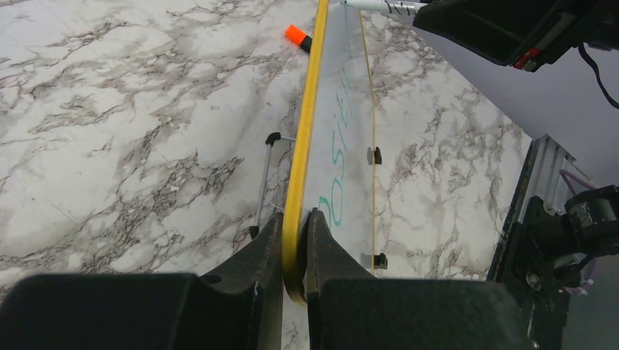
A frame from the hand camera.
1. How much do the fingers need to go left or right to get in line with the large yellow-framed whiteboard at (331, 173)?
right by 2cm
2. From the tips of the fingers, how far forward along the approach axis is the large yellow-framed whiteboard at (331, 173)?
about 4cm
